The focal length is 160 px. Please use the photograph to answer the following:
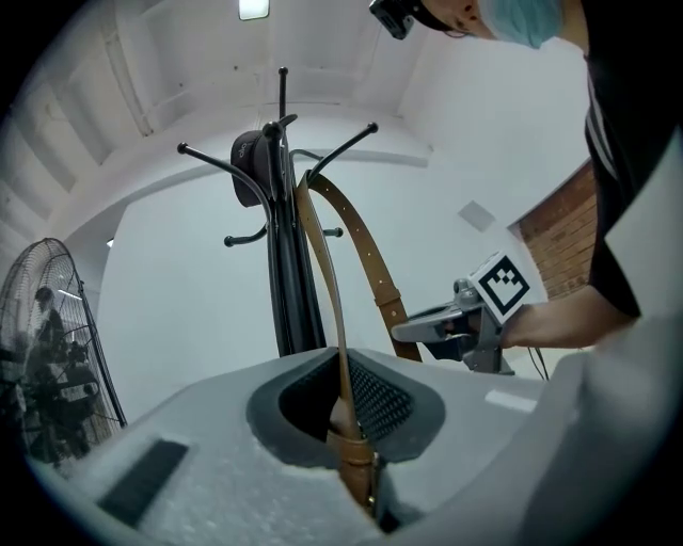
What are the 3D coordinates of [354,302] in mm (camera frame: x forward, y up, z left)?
(601, -119, -49)

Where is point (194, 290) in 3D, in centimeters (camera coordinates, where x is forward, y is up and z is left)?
(50.6, -7.8, 58.2)

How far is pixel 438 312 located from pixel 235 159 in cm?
41.1

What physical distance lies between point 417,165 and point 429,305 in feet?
3.644

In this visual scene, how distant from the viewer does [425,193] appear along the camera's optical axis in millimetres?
945

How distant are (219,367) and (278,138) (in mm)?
663

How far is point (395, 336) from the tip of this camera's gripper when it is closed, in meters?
0.135

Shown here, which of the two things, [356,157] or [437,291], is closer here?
[437,291]

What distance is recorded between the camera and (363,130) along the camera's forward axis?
9.80 inches

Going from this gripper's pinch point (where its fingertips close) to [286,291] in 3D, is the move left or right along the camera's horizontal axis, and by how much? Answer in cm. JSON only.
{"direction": "left", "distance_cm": 7.3}

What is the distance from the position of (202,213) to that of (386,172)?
111.9cm

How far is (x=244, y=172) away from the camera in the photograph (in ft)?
0.724

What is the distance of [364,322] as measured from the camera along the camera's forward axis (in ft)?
1.898

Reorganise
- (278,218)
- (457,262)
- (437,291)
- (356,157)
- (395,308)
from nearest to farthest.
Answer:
(278,218) → (395,308) → (437,291) → (457,262) → (356,157)

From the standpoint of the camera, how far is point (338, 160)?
932 millimetres

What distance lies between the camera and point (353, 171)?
90.8 cm

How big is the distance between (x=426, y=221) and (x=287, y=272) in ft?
2.935

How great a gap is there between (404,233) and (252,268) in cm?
71.8

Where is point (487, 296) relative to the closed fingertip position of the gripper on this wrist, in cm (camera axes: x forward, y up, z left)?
(3.5, 2.4, -15.6)

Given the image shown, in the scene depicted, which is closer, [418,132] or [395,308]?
[395,308]

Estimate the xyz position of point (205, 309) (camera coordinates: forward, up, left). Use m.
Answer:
(0.491, -0.146, 0.512)

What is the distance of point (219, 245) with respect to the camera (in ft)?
1.939

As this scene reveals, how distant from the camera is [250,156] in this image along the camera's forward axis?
0.209 meters

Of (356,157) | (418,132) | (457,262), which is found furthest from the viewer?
(418,132)

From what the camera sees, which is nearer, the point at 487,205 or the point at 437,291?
the point at 437,291

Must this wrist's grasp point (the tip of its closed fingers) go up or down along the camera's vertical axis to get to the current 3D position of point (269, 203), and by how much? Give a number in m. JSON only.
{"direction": "up", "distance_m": 0.157}

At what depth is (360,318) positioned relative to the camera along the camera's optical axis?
58.1 centimetres
